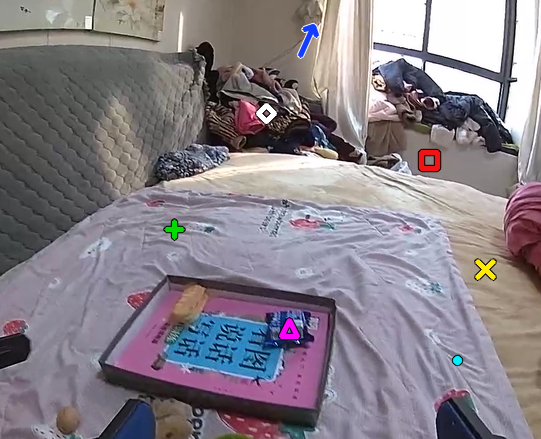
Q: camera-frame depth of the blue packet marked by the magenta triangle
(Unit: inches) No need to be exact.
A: ~19 inches
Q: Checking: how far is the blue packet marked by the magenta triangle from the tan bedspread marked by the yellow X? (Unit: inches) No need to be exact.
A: ~22 inches
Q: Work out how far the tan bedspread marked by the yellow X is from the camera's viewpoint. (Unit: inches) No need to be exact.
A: ~28 inches
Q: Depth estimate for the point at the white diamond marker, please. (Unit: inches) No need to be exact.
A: ~78 inches
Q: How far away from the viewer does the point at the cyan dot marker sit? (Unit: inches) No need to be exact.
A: ~17 inches
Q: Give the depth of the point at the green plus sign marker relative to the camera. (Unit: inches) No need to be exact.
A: ~33 inches
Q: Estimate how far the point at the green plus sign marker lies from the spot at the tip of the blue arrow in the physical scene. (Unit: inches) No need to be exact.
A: ~90 inches
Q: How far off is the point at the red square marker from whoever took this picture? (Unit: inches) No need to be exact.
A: ~105 inches
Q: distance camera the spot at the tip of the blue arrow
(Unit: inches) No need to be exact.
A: ~95 inches
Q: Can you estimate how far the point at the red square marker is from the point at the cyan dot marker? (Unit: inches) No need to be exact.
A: ~101 inches
